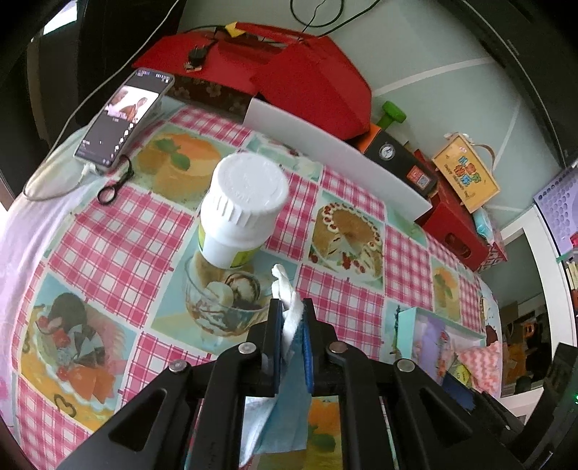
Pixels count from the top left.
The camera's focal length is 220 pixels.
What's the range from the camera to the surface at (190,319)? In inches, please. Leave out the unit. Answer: 6.6
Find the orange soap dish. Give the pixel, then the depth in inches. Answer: not in this picture
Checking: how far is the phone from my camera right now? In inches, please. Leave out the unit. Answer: 7.2
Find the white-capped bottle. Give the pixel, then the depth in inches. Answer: (240,213), 4.8 in
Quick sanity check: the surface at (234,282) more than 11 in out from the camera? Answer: no
